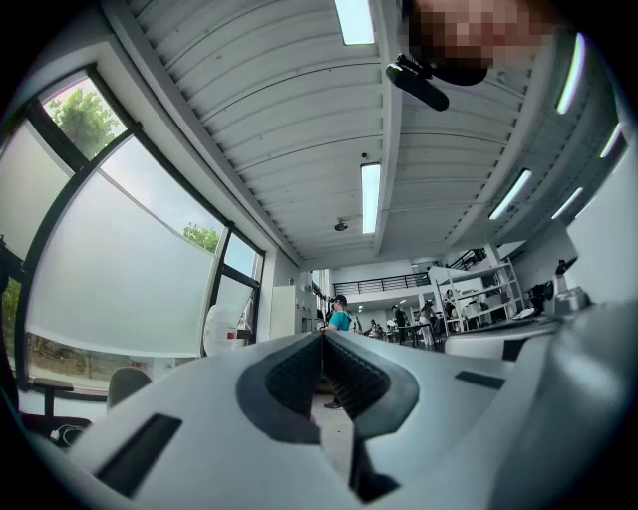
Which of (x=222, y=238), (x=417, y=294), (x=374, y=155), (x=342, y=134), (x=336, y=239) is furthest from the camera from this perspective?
(x=417, y=294)

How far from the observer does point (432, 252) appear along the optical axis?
3.081m

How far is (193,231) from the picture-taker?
1.411 metres

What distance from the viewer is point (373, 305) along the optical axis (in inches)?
172.95

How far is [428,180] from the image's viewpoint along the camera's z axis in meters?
1.677

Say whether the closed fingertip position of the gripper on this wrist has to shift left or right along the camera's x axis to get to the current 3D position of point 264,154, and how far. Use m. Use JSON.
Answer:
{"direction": "left", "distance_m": 0.619}

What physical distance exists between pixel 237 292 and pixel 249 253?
0.733 m

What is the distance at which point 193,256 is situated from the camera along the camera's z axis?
1.389m

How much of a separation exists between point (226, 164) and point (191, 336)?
1925 mm

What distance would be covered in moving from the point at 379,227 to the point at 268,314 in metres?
2.233

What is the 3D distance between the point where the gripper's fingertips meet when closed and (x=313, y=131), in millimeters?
1692

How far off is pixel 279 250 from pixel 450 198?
314.4cm

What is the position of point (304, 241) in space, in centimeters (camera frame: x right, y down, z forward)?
(-32.5, -31.3, 307.1)

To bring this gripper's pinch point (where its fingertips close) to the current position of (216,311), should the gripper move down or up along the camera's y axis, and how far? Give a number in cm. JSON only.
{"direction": "down", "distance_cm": 37.3}

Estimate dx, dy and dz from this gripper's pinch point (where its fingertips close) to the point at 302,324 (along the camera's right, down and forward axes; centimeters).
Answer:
(-29.5, 104.2, 219.1)

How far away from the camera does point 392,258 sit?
3269 mm

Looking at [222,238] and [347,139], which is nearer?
[347,139]

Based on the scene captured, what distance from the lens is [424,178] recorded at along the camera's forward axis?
1.656 meters

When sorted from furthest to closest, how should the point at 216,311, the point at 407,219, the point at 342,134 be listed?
1. the point at 407,219
2. the point at 342,134
3. the point at 216,311

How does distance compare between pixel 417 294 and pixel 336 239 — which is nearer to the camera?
pixel 336 239

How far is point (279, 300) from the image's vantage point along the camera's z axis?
2254mm

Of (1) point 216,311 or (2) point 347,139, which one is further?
(2) point 347,139

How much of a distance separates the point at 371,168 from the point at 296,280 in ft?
9.203

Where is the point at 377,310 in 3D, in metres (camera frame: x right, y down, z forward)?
(1.752, 1.654, 4.318)

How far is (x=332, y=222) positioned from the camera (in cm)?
252.7

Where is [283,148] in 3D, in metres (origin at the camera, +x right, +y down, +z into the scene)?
(-0.388, -1.144, 1.369)

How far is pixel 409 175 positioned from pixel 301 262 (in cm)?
289.8
